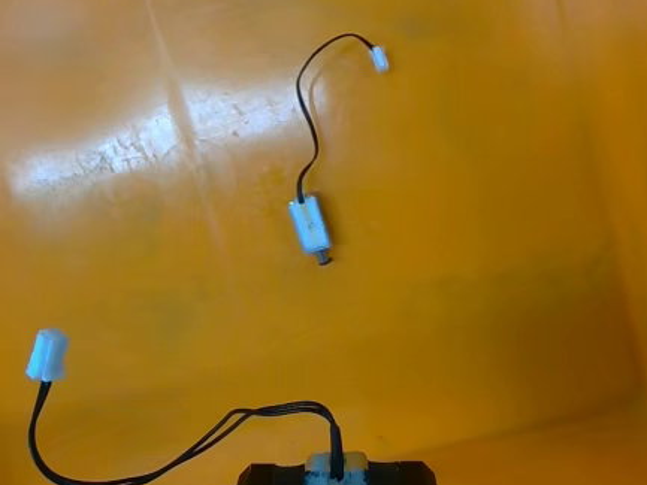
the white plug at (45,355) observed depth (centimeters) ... 25.2
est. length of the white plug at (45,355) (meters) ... 0.025
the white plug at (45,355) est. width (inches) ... 0.6
